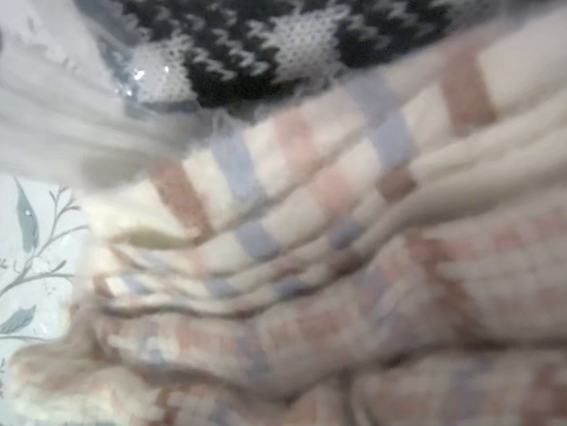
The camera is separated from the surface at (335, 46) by 0.111 metres.
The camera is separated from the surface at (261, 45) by 0.112 metres.
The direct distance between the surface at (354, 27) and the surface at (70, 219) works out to 0.136 metres.
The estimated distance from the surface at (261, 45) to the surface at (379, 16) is 0.032 metres.
